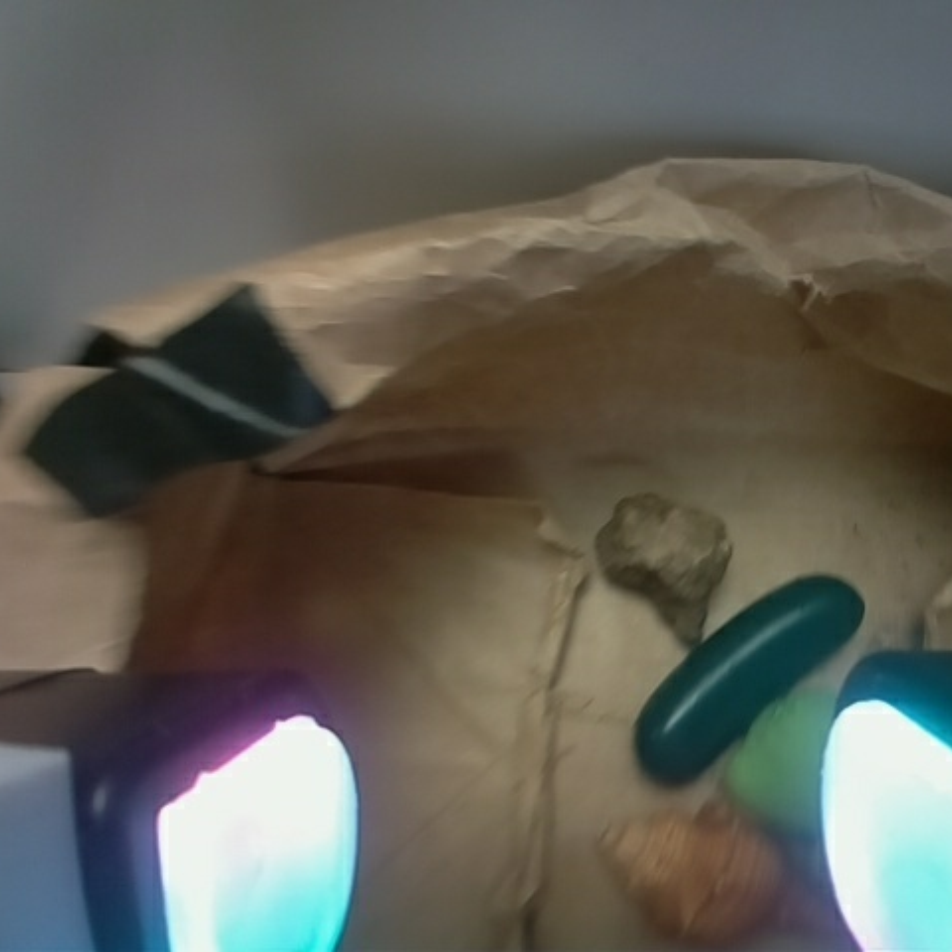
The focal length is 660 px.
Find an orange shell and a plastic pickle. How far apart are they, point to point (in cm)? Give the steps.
Orange shell: pixel (697, 869), depth ≈ 15.1 cm
Plastic pickle: pixel (748, 675), depth ≈ 16.5 cm
Gap in the image plane ≈ 4.5 cm
Depth gap = 16.5 − 15.1 = 1.4 cm
Total distance = √(gap in the image plane² + depth gap²) = √(4.5² + 1.4²) = 4.7 cm
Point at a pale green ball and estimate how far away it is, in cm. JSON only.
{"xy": [786, 764], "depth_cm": 15.5}
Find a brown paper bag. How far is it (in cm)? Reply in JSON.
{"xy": [794, 260], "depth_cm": 11.7}
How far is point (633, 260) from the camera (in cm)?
10.4
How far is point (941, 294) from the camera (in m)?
0.121
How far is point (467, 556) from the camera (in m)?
0.187
